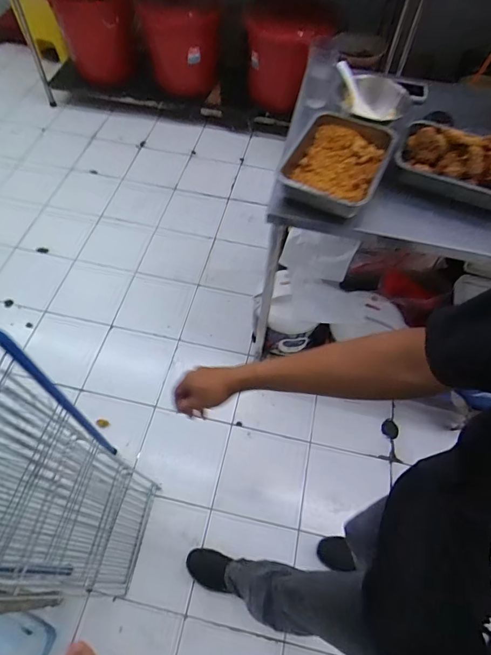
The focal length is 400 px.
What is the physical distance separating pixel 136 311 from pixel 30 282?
55.5cm

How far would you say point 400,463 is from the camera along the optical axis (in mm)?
1466

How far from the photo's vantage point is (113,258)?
214.5cm

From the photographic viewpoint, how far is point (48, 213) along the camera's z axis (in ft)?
7.66

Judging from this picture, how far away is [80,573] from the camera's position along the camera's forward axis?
1210 millimetres

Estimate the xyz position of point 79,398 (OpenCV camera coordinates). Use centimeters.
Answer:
(-65.0, 27.9, 155.9)

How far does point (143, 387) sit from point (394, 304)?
1046 millimetres

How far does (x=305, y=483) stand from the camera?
4.755ft

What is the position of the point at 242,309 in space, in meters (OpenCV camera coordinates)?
(-0.014, -0.081, 1.838)

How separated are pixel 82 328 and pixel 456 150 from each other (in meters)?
1.55

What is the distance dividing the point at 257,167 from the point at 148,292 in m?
1.11

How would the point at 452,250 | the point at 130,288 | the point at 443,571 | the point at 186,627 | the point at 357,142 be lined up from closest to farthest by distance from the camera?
the point at 443,571 → the point at 452,250 → the point at 357,142 → the point at 186,627 → the point at 130,288

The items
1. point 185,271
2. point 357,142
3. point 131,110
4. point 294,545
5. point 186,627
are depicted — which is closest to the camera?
point 357,142

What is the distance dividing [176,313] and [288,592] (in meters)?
1.22

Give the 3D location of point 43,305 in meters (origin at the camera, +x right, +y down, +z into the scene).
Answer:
(-0.927, -0.100, 1.833)

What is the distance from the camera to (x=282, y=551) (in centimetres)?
131.7

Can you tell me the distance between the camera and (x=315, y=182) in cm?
93.6

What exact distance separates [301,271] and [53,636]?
1380 millimetres

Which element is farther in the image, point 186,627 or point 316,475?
point 316,475

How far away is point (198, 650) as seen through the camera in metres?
1.18

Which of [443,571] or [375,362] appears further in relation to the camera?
[443,571]

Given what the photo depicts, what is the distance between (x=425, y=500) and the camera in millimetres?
675
